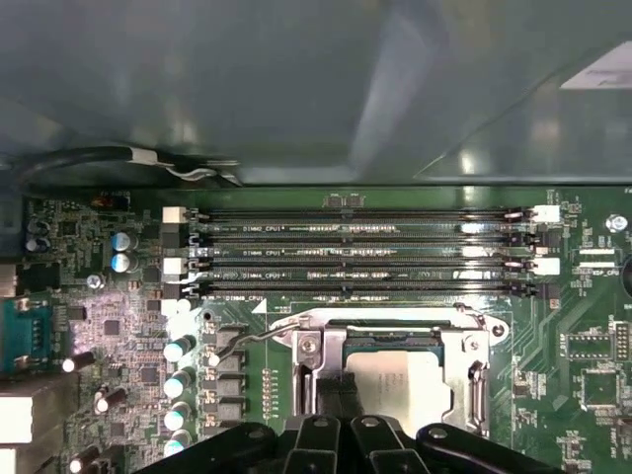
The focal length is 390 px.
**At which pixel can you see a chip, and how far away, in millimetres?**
(397, 385), 163 mm

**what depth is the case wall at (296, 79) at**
Around 72 mm

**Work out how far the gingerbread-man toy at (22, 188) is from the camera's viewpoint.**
No gingerbread-man toy in view, so I can't say.

